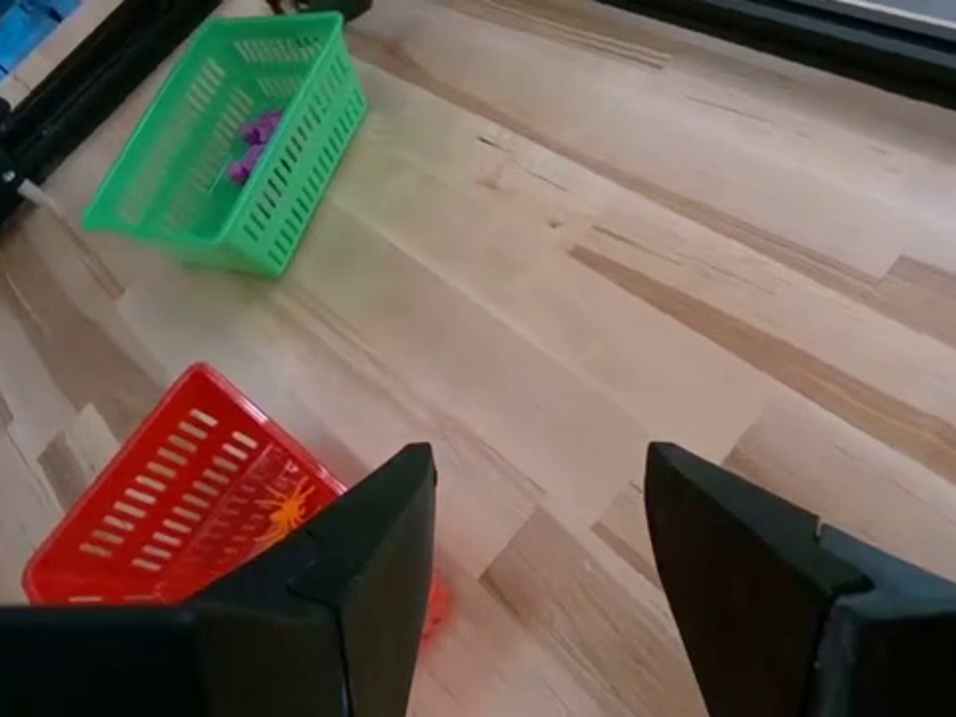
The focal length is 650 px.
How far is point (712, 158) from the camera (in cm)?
29.8
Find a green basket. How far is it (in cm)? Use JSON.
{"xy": [265, 62], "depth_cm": 39.7}
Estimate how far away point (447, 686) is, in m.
0.24
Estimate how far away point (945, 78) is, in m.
0.27
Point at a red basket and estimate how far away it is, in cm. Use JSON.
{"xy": [212, 484], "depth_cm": 29.8}
